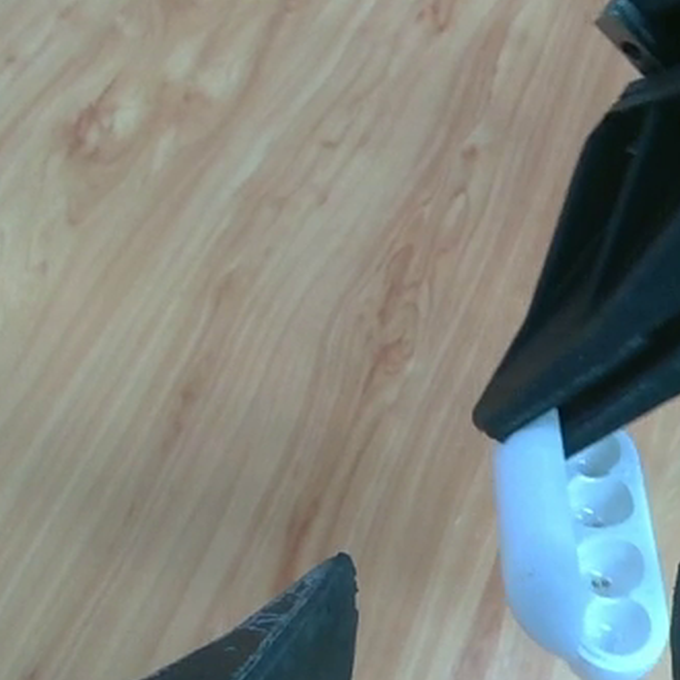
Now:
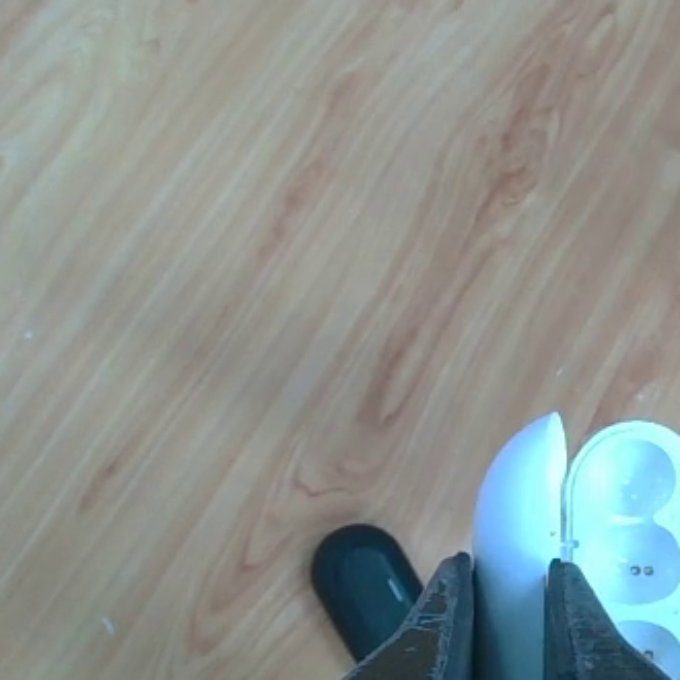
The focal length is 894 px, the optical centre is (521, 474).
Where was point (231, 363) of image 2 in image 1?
[143, 556]
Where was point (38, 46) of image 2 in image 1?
out of view
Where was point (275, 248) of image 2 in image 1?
[175, 441]
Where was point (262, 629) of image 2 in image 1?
out of view
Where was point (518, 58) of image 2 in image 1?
[384, 241]
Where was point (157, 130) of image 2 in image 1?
[51, 346]
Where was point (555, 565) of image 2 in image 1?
moved
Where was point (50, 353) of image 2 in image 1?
out of view
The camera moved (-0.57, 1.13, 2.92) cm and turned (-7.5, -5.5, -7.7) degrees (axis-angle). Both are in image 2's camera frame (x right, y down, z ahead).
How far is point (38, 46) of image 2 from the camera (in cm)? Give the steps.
Match in image 1: out of view, so can't triangulate
Depth ≈ 39.2 cm
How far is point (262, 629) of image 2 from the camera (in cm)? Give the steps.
Match in image 1: out of view, so can't triangulate
Depth ≈ 36.7 cm
